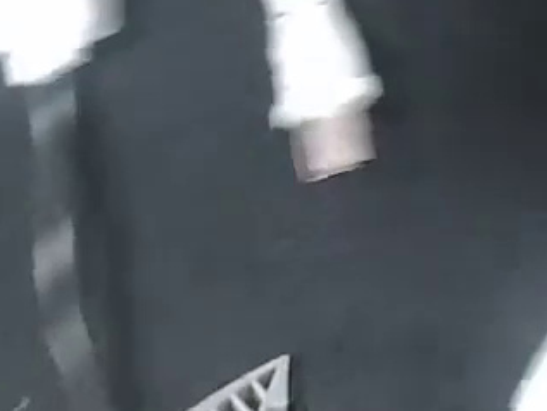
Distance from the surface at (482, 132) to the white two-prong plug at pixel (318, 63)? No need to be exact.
~0.04 m.
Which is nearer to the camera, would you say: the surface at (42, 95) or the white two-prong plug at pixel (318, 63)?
The white two-prong plug at pixel (318, 63).
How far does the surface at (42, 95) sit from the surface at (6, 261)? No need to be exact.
~0.05 m.
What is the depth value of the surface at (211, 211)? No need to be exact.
~0.21 m.
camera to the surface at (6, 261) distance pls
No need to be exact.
~0.23 m.
